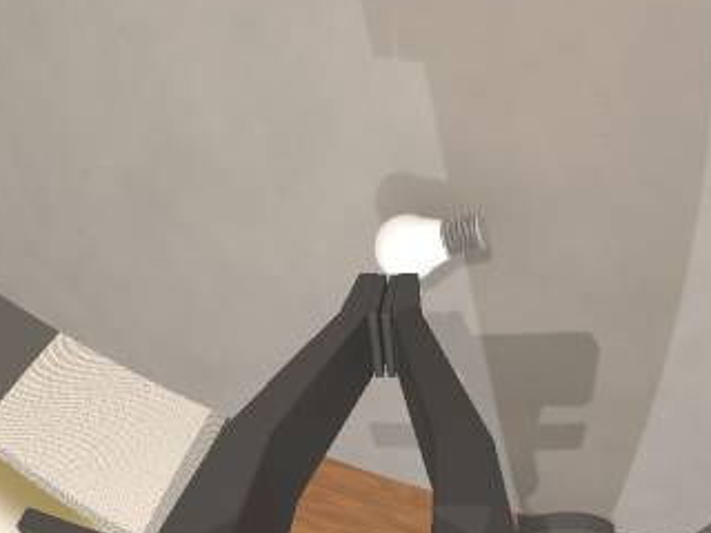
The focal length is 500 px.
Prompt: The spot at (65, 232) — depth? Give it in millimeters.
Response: 331mm

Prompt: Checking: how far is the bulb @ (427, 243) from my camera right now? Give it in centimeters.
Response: 20.9cm

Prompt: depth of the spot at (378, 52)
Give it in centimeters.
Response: 19.2cm

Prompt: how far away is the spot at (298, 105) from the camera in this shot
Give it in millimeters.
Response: 218mm

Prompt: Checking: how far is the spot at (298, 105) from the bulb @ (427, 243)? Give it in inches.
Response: 3.4in

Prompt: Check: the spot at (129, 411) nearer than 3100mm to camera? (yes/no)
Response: yes

